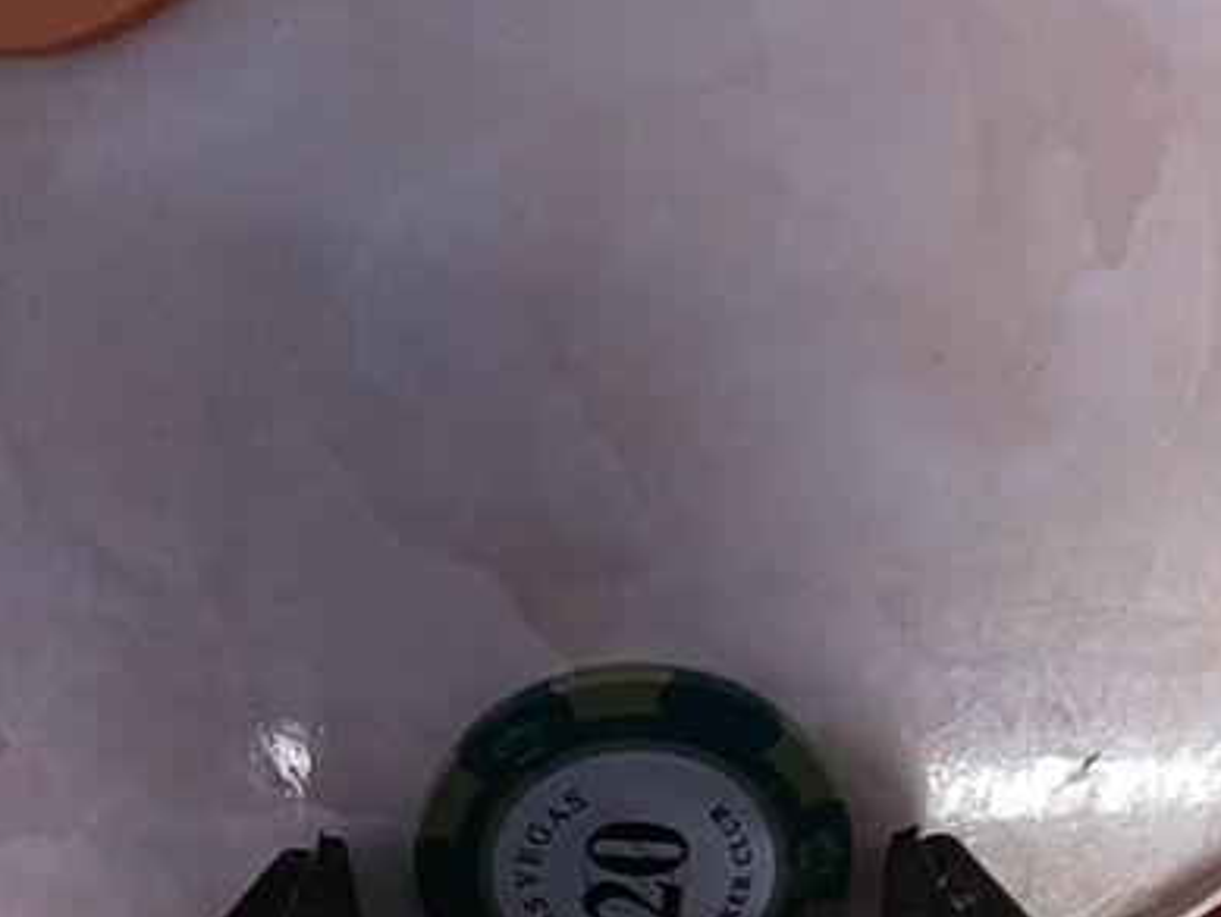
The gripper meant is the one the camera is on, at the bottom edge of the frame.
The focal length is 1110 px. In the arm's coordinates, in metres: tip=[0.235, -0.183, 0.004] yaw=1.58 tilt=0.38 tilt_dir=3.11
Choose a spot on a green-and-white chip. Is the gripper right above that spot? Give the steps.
Green-and-white chip: pixel (638, 830)
Where the gripper would land: (616, 896)
Offset right in the picture ≈ 0.002 m
Offset up in the picture ≈ 0.007 m
Picture right, in the arm's axes = (cos(yaw), sin(yaw)) = (cos(1.58), sin(1.58)) = (-0.009, 1.000)
Picture up, in the arm's axes = (-sin(yaw), cos(yaw)) = (-1.000, -0.009)
Move = offset right × picture right + offset up × picture up = 0.002 × (-0.009, 1.000) + 0.007 × (-1.000, -0.009) = (-0.007, 0.002) m
Target = tip + move = (0.235, -0.183) + (-0.007, 0.002) = (0.228, -0.181) m
Length of the move = √((-0.007)² + 0.002²) = 0.007 m
Lined up (within 0.02 m)? 0.007 < 0.02, so yes
